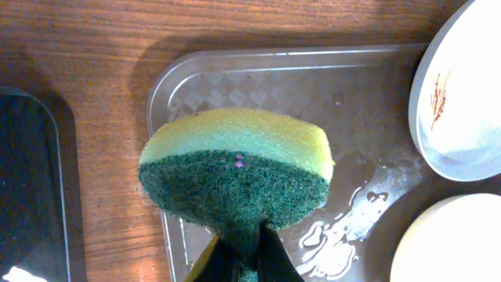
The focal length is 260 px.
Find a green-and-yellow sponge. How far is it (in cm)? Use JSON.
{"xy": [236, 163], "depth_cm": 6.5}
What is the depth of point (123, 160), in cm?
20.6
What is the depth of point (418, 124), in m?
0.225
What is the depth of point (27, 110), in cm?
18.1
